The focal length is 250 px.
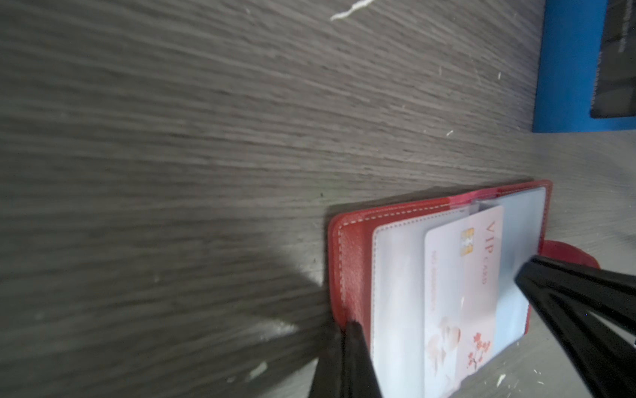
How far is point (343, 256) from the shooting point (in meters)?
0.087

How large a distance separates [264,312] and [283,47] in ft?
0.242

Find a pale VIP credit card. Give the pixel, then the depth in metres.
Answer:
(462, 291), 0.116 metres

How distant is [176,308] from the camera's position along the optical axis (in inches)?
2.76

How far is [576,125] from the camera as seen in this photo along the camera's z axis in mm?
120

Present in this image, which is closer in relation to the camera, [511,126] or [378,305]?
[378,305]

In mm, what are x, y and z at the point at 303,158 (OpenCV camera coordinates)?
(-4, -12, 77)

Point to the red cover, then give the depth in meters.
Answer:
[352,253], 0.088 meters

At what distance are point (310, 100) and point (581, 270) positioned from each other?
0.433 ft

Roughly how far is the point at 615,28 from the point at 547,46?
0.086 feet

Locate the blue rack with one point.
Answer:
(564,58)

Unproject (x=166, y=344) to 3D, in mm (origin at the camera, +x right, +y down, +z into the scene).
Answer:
(-40, 36, 71)

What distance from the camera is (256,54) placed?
0.066 m

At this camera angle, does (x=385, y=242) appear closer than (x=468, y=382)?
Yes

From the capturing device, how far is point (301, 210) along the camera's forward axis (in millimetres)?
80

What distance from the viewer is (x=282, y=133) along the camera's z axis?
7.3 centimetres

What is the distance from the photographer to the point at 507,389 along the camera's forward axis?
7.16 inches

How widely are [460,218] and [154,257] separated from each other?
113 millimetres

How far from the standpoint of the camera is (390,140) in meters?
0.090

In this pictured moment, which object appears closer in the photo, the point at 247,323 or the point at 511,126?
the point at 247,323
